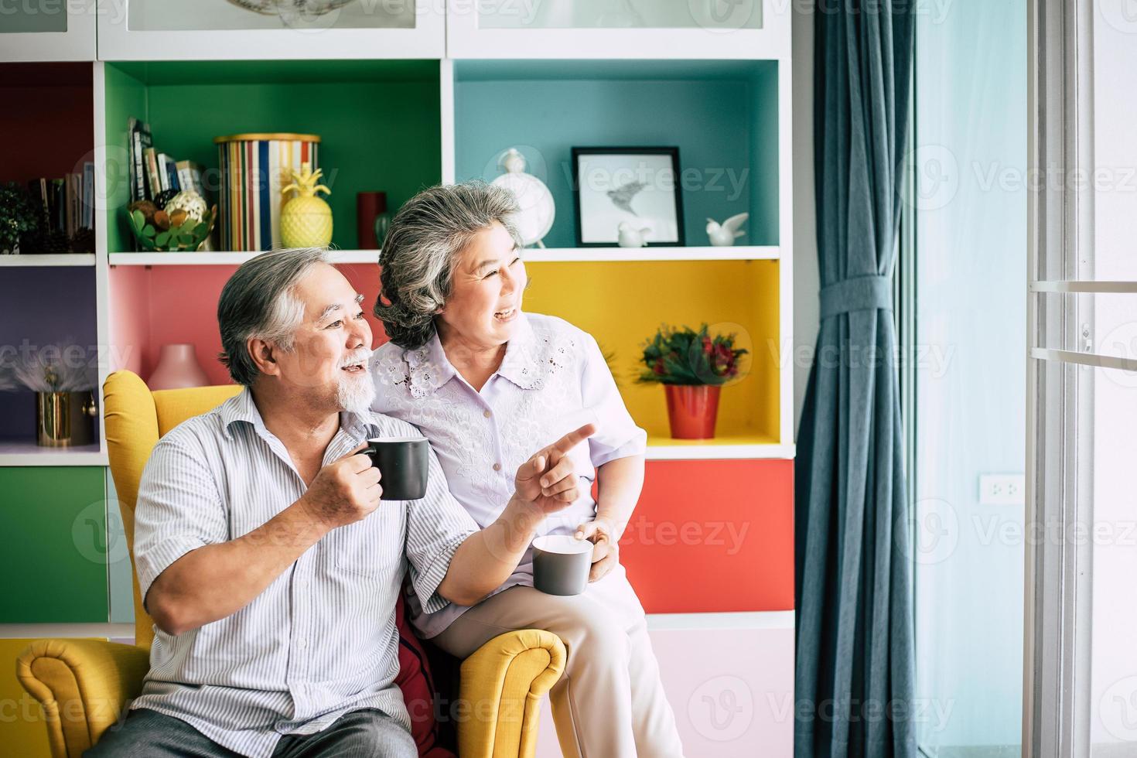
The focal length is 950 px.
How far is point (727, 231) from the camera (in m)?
2.383
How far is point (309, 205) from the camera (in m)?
2.338
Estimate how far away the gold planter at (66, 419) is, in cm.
234.6
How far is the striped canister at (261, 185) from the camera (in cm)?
241.0
